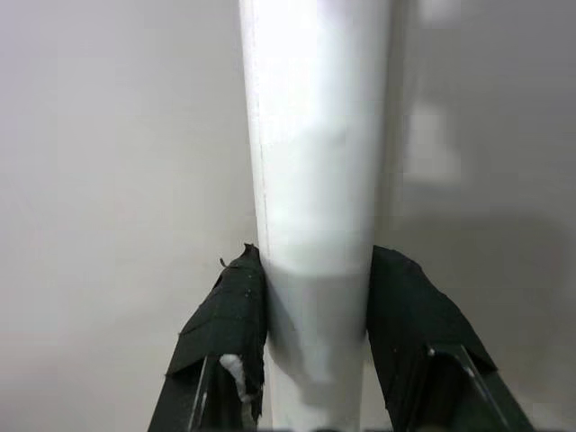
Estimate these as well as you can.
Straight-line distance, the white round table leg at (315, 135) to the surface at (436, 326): 1.6 inches.
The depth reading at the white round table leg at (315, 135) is 2.7 inches.
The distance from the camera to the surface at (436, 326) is 2.6 inches.
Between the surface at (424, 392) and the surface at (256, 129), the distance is 2.3 inches.
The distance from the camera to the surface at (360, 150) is 2.8 inches.
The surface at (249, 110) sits 2.9 inches from the camera.
